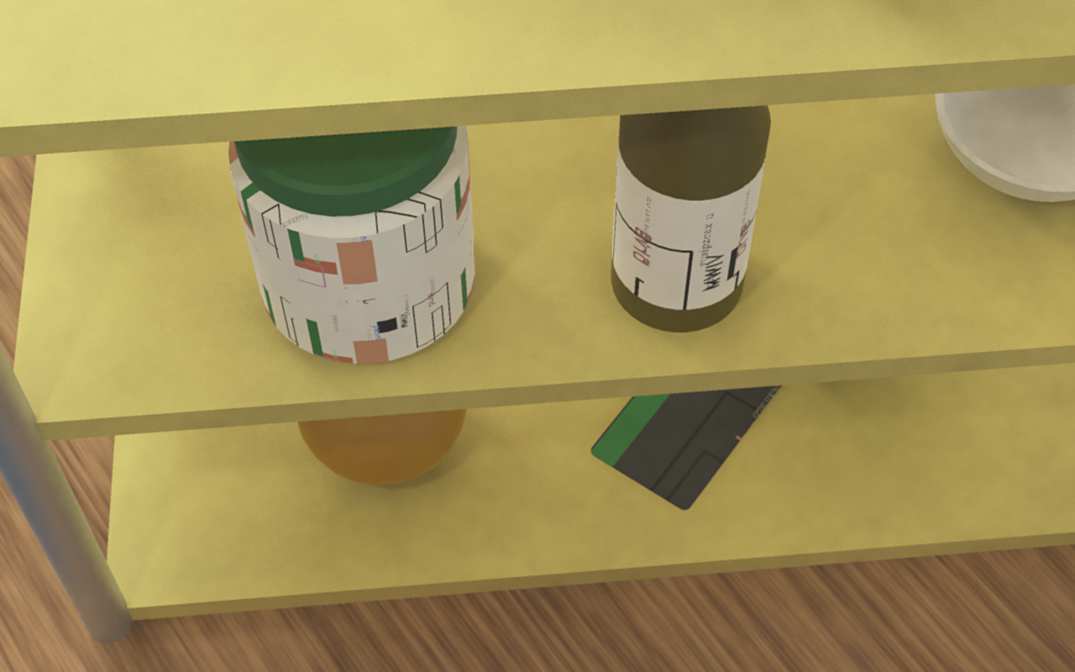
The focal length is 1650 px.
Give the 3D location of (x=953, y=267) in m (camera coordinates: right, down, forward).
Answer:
(0.158, -0.026, 0.630)

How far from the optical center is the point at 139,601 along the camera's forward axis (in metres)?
0.72

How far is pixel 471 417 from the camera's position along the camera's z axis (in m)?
0.78

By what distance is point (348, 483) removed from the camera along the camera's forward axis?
75.6 centimetres

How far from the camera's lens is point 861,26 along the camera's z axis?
1.591 ft

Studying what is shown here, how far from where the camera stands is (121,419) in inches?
23.43

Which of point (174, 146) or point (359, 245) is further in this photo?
point (174, 146)

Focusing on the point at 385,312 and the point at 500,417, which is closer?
the point at 385,312

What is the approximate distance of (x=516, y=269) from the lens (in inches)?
24.80

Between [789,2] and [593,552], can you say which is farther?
[593,552]

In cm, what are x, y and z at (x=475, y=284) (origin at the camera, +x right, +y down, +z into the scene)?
(-2.3, -2.0, 62.6)

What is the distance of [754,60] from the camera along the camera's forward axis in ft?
1.57

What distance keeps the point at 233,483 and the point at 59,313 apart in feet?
0.53

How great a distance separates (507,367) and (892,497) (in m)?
0.23

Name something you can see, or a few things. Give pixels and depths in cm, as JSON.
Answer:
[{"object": "bottle", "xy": [686, 212], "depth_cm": 55.4}, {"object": "jar", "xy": [359, 237], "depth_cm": 53.8}]

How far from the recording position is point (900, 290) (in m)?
0.62

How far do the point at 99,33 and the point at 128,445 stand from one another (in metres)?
0.32

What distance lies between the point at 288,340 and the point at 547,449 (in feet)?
0.62
